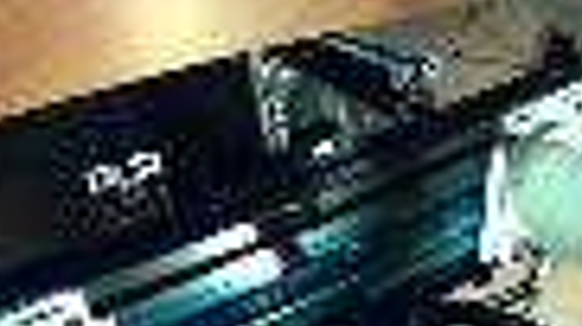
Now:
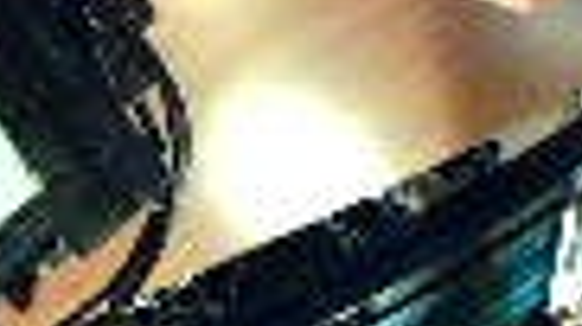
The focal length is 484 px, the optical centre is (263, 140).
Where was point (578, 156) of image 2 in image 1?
[508, 103]
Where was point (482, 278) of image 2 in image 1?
[418, 202]
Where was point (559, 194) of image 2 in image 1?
[490, 133]
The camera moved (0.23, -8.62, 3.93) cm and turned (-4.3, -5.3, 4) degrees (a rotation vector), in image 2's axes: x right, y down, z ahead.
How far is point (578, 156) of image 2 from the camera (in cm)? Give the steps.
In image 1: (508, 103)
Lens distortion: too large to triangulate
Depth by eye ~ 31.8 cm
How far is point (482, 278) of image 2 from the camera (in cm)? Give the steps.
In image 1: (418, 202)
Lens distortion: too large to triangulate
Depth by eye ~ 31.9 cm
